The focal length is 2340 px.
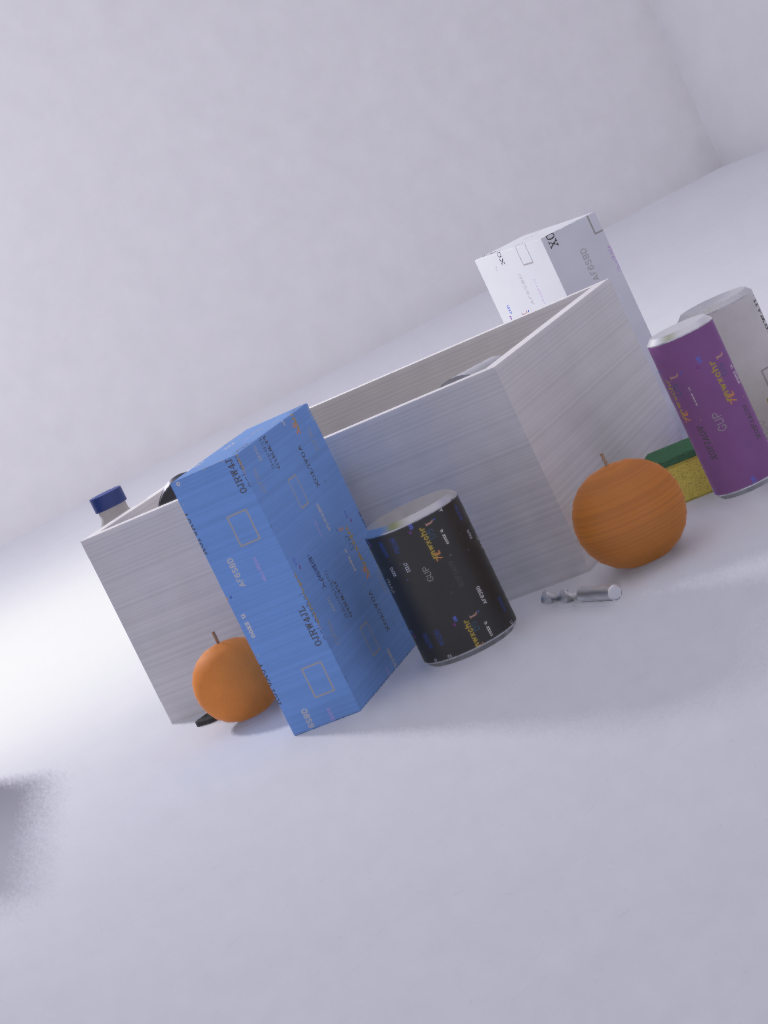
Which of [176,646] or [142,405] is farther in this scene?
[142,405]

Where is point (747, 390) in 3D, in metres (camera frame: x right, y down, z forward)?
(0.295, -0.099, 1.898)

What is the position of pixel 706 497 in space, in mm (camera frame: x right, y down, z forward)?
(251, -11, 1815)

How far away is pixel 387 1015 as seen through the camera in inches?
40.89

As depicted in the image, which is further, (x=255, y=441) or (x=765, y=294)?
(x=765, y=294)

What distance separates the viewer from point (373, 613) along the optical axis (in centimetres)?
173.5

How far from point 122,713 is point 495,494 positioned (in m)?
0.501

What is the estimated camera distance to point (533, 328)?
6.616 ft

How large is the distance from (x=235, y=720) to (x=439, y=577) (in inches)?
9.49

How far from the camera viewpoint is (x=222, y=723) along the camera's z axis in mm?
1841

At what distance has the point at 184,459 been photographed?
445.9cm

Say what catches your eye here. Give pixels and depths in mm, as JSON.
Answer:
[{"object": "can", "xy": [440, 578], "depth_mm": 1648}]

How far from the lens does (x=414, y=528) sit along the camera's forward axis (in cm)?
164.2

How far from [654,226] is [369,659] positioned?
9.979 feet

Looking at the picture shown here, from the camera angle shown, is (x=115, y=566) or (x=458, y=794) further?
(x=115, y=566)

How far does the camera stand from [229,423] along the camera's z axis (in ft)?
15.579

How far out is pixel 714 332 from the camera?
5.744ft

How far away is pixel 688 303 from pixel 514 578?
1.402 metres
